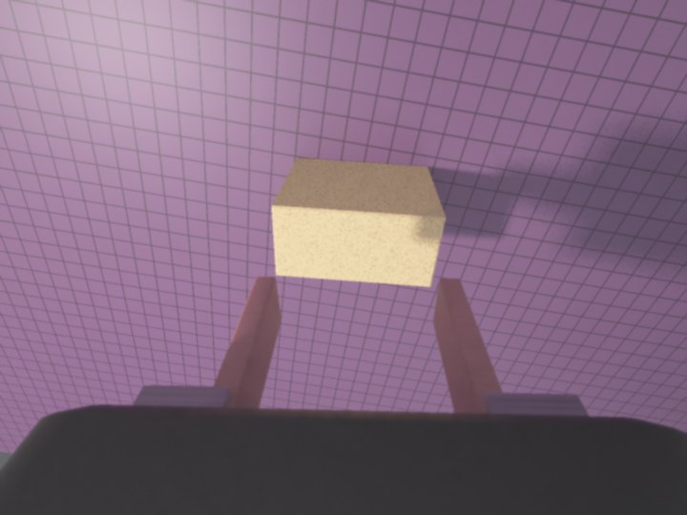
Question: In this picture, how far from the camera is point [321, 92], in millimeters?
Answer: about 187 millimeters

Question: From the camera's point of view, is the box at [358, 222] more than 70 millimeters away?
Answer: yep

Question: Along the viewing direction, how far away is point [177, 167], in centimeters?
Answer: about 21.4 centimeters

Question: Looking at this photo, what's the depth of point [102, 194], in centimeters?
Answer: about 22.6 centimeters

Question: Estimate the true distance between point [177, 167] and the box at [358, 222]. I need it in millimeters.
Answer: about 122 millimeters

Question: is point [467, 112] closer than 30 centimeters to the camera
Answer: yep

